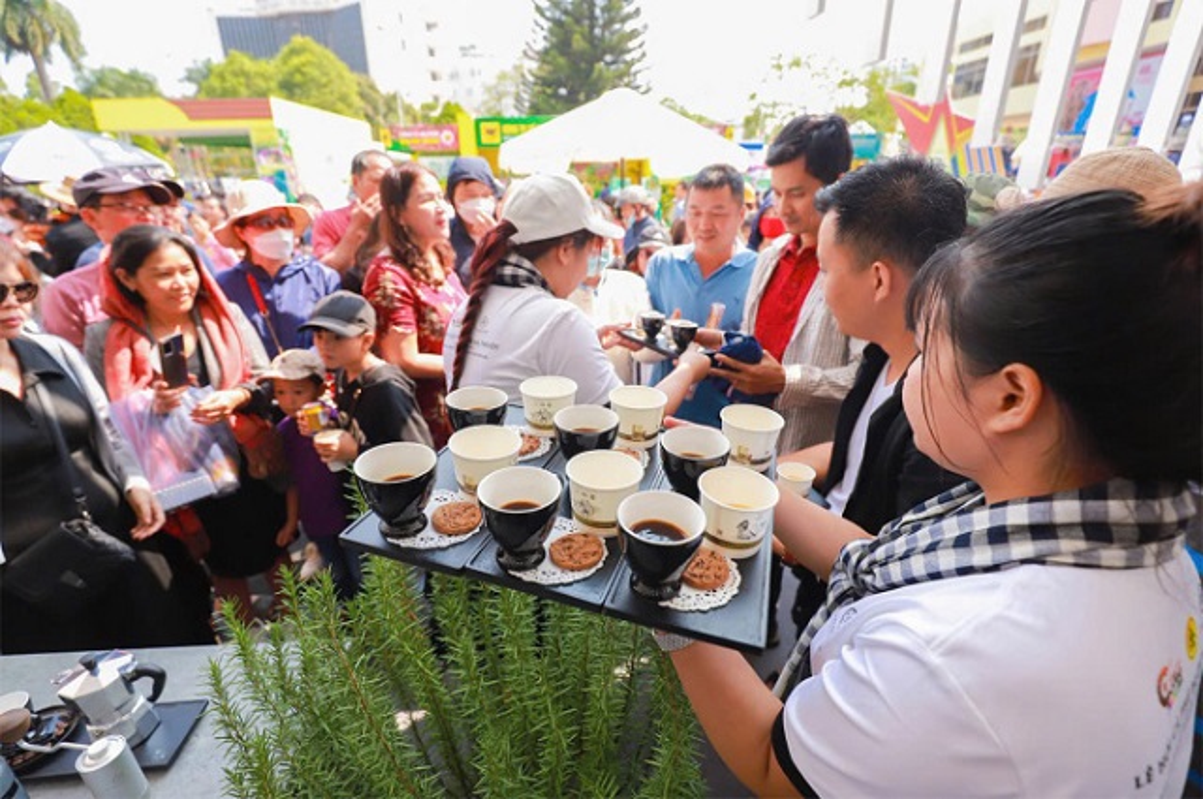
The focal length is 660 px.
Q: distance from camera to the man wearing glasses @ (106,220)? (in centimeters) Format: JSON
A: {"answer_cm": 204.8}
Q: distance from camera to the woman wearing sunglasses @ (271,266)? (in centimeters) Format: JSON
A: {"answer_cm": 210.9}
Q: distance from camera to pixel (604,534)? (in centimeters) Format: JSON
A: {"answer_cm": 90.9}
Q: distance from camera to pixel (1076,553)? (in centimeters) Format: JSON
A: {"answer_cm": 63.7}
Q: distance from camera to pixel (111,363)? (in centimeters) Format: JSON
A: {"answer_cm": 158.0}
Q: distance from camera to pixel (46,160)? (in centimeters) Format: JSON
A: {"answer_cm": 286.6}
